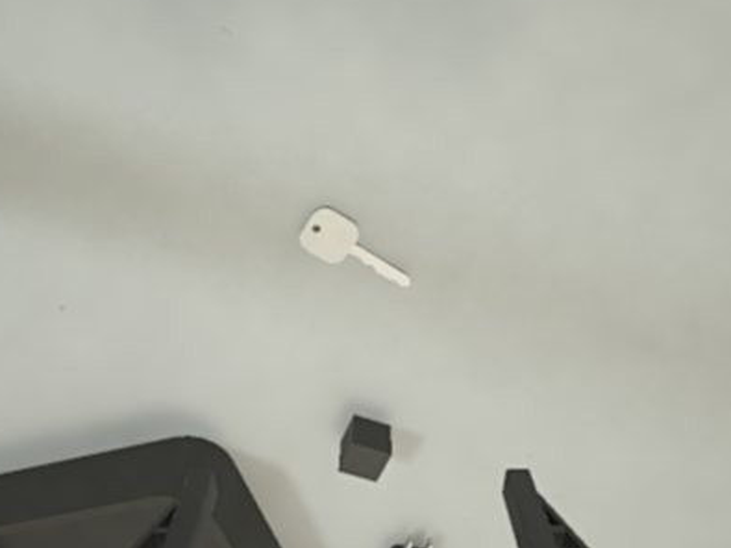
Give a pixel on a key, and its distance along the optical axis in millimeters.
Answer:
[343,243], 252 millimeters

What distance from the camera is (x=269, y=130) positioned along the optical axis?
0.23 metres

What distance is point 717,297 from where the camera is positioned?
0.27 metres

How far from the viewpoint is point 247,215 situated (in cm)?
25.0

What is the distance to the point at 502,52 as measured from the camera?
0.22 m

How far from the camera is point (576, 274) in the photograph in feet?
0.86

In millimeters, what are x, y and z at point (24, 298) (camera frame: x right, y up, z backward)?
(-166, -12, -272)

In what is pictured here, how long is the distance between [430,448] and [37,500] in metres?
0.22

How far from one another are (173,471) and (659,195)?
0.883ft

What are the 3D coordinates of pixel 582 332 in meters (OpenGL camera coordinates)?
(0.107, -0.029, -0.277)

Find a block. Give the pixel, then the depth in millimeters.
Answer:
(365,448), 285 millimeters

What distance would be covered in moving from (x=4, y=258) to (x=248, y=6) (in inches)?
6.43

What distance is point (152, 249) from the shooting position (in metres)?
0.26

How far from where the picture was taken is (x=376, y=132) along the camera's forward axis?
233 mm

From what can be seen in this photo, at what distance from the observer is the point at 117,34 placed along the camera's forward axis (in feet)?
0.71
